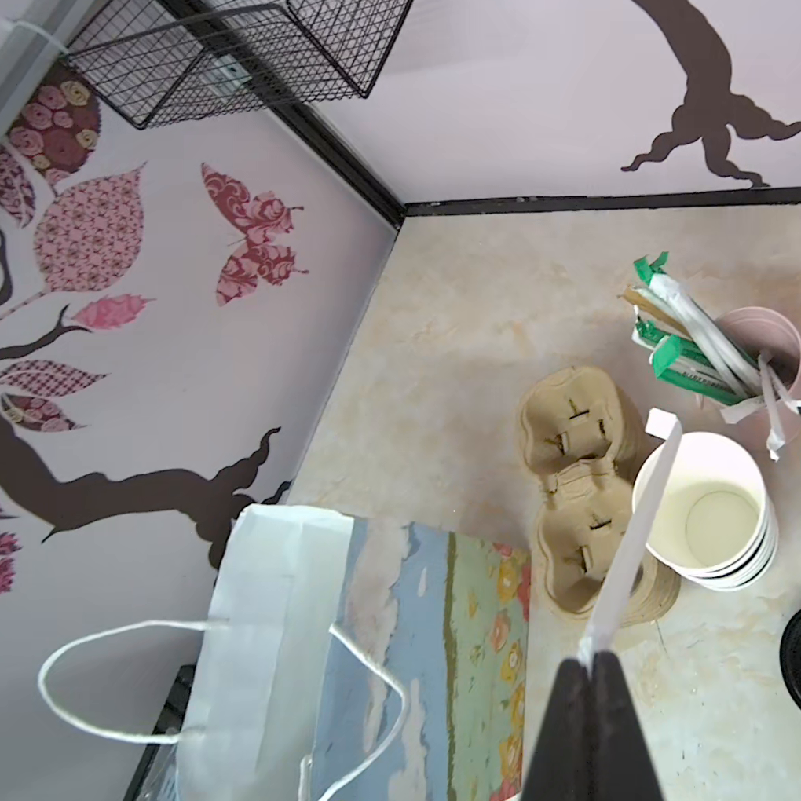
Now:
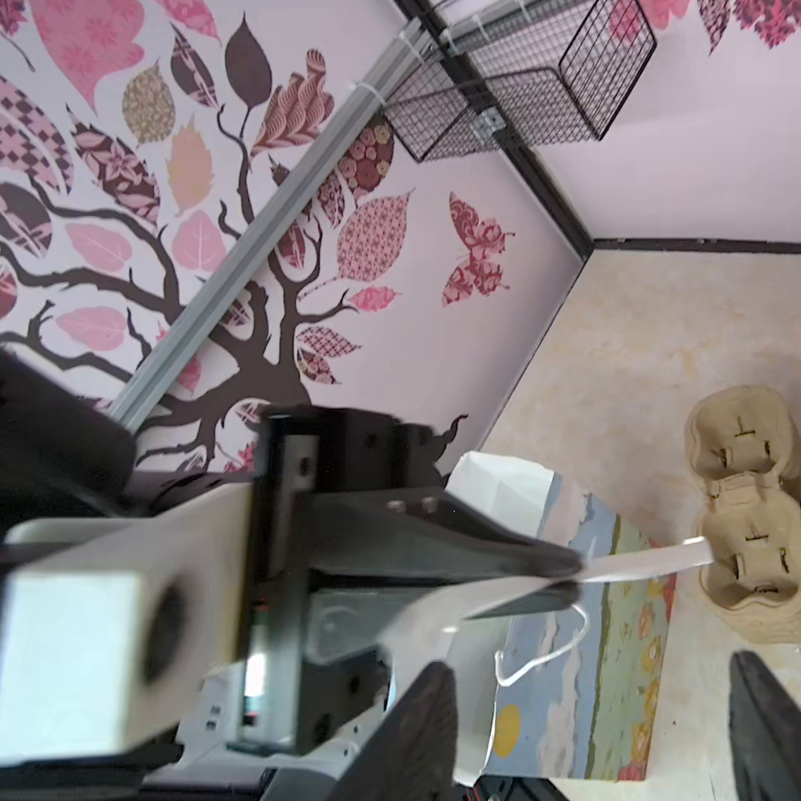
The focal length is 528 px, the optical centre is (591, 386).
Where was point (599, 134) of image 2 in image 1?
[363, 90]
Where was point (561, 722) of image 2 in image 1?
[408, 789]
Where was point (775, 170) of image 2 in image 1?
[582, 120]
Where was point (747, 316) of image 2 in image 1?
[573, 280]
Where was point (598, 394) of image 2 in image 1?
[427, 384]
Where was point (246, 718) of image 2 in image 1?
out of view
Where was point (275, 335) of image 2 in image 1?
out of view
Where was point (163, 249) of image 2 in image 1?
out of view
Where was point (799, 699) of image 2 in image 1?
[659, 670]
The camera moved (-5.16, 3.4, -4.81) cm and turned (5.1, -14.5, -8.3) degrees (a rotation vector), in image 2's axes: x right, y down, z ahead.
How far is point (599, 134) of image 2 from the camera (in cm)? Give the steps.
Same point in image 1: (363, 90)
Lens distortion: small, but non-square pixels can throw off triangulation
Depth: about 55.7 cm
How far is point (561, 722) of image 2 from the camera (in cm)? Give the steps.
Same point in image 1: (408, 789)
Lens distortion: small, but non-square pixels can throw off triangulation
Depth: about 42.5 cm
